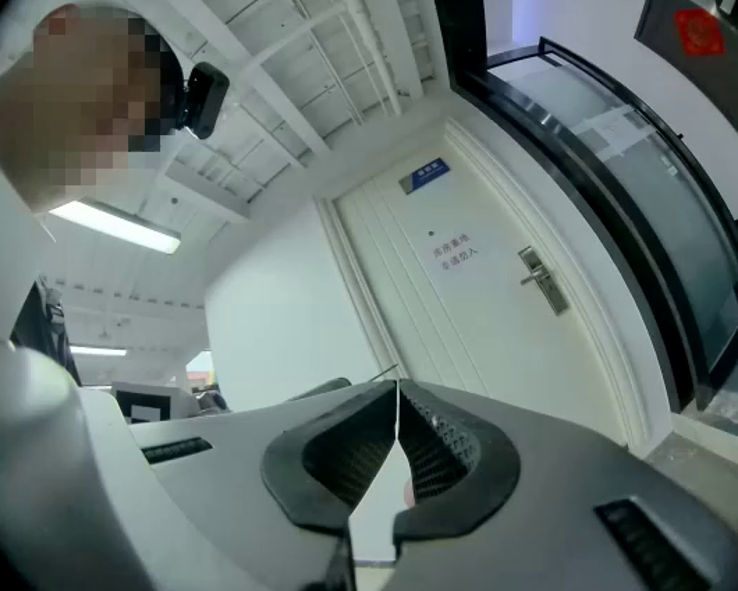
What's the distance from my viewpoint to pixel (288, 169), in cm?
It's 143.7 centimeters away.
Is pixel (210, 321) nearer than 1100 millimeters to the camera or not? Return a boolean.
false
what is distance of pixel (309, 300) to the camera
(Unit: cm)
Somewhere near 115.4 centimeters.
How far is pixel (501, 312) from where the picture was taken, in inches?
Its depth is about 31.3 inches.
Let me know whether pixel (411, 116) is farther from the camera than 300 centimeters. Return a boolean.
false
